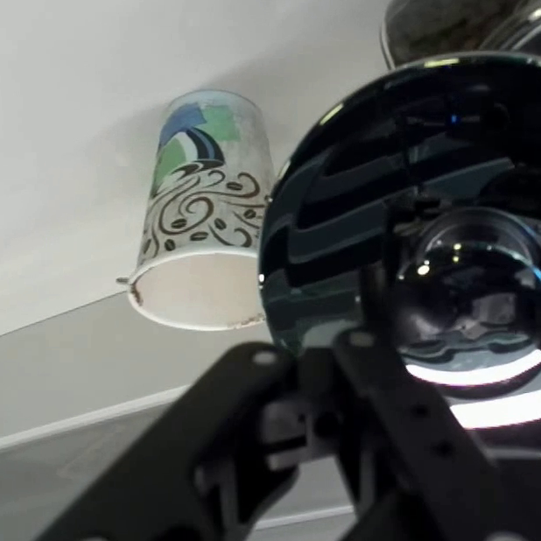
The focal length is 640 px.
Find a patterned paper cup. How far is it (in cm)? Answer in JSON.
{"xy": [204, 183], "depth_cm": 32.1}
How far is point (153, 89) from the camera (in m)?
0.35
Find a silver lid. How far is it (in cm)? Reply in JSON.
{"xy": [340, 192], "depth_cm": 18.1}
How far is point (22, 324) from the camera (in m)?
0.58
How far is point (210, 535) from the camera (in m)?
0.08
